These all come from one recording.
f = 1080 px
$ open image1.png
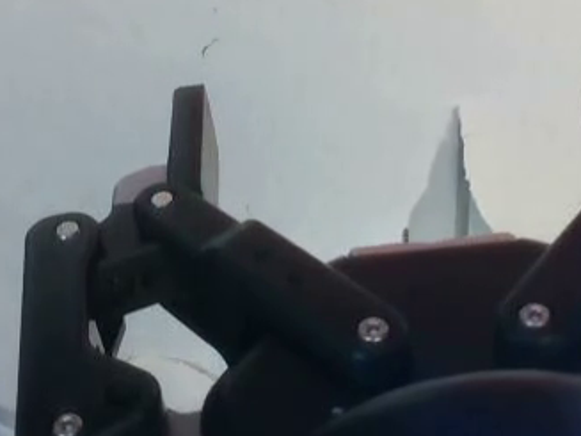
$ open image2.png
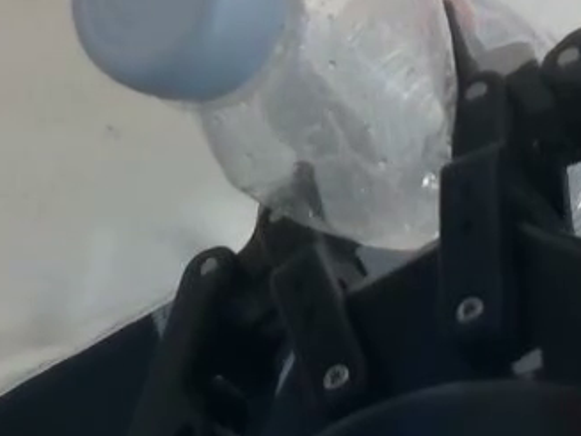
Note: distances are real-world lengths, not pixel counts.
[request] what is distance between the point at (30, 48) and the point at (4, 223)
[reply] 16.4cm
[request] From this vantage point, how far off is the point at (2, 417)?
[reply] 91.5cm
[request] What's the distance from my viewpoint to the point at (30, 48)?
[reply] 33.9cm
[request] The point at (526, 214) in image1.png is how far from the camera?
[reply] 71.1cm
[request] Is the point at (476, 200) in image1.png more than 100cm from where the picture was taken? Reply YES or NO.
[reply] NO
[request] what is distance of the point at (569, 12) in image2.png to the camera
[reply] 54.8cm
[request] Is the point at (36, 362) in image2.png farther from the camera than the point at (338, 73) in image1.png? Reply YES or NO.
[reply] YES
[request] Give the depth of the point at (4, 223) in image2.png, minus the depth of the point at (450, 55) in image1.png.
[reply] -15.1cm
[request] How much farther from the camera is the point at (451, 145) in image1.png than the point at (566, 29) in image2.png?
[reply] 10.8cm
